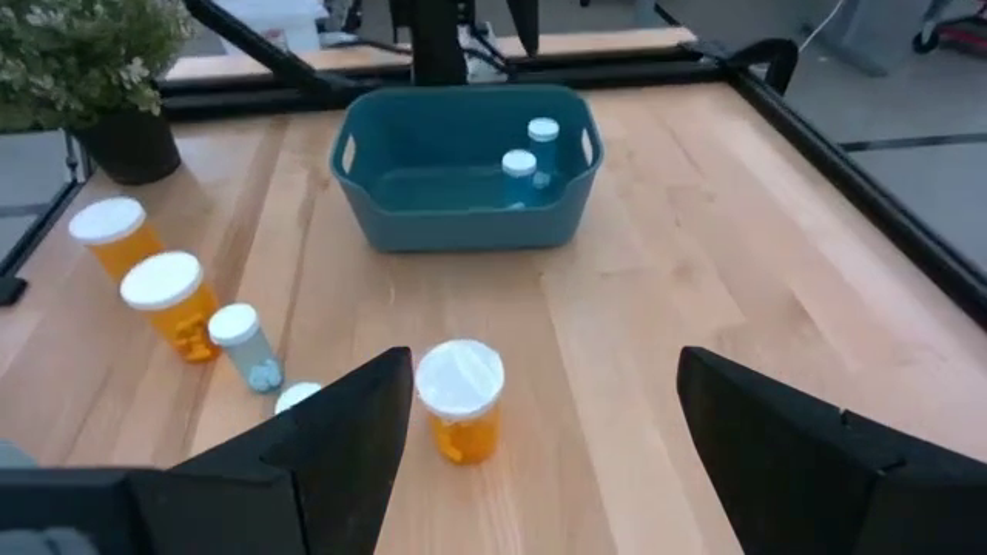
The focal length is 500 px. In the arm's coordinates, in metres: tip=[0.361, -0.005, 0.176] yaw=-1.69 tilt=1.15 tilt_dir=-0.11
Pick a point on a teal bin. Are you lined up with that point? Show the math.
Teal bin: at (426, 137)
Spot straight below the gripper: below the image
Offset right in the image ≈ -0.079 m
Offset up in the image ≈ 0.360 m
Image right, in the arm's axes = (cos(yaw), sin(yaw)) = (cos(-1.69), sin(-1.69)) = (-0.119, -0.993)
Image up, in the arm's axes = (-sin(yaw), cos(yaw)) = (0.993, -0.119)
Move = offset right * image right + offset up * image up = -0.079 * (-0.119, -0.993) + 0.360 * (0.993, -0.119) = (0.367, 0.036) m
New position = tip + move = (0.361, -0.005) + (0.367, 0.036) = (0.728, 0.031) m
Length of the move = sqrt(0.367^2 + 0.036^2) = 0.369 m
Lined up (within 0.02 m)? 0.369 >= 0.02, so no
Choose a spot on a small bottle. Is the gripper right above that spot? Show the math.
Small bottle: at (238, 336)
Spot straight below the gripper: below the image
Offset right in the image ≈ -0.159 m
Offset up in the image ≈ 0.112 m
Image right, in the arm's axes = (cos(yaw), sin(yaw)) = (cos(-1.69), sin(-1.69)) = (-0.119, -0.993)
Image up, in the arm's axes = (-sin(yaw), cos(yaw)) = (0.993, -0.119)
Move = offset right * image right + offset up * image up = -0.159 * (-0.119, -0.993) + 0.112 * (0.993, -0.119) = (0.130, 0.145) m
New position = tip + move = (0.361, -0.005) + (0.130, 0.145) = (0.491, 0.140) m
Length of the move = sqrt(0.130^2 + 0.145^2) = 0.195 m
Lined up (within 0.02 m)? 0.195 >= 0.02, so no
